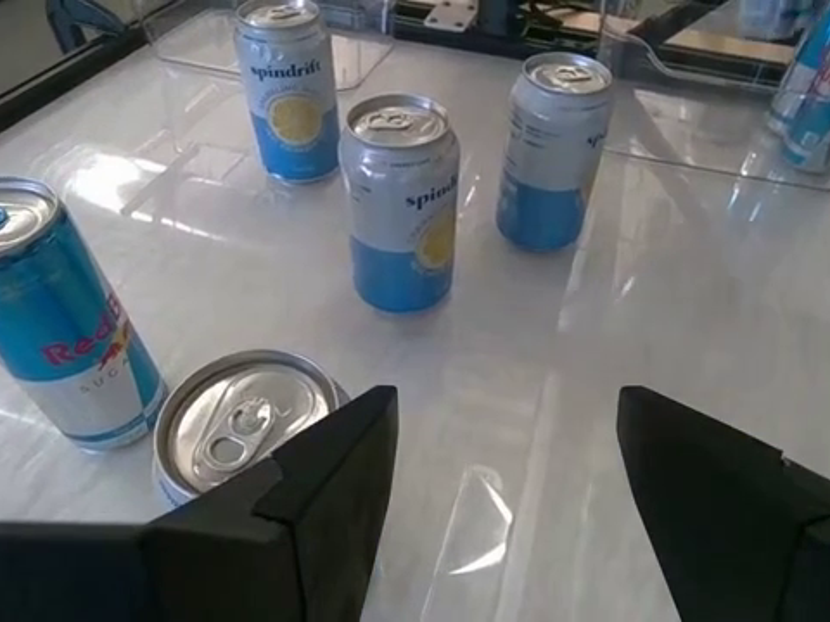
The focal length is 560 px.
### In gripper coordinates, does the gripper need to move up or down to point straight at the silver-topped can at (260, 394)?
Move down.

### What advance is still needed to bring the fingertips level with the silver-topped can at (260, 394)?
About 0.064 m along the axis.

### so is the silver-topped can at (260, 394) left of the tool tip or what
Yes

